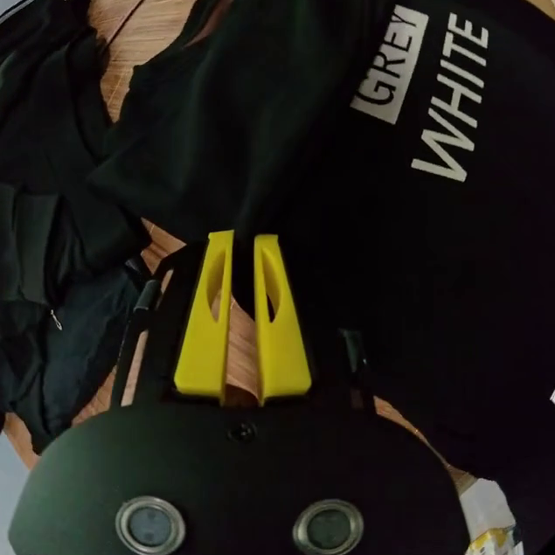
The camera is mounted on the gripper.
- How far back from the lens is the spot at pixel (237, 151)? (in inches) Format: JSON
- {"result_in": 7.8}
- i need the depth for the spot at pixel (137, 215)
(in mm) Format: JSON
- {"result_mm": 226}
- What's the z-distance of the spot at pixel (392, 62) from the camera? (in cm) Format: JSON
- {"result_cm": 16.5}
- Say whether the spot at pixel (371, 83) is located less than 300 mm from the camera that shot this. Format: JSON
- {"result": true}
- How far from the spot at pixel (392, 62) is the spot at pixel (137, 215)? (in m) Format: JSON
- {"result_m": 0.304}
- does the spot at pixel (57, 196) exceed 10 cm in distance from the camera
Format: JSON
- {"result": true}
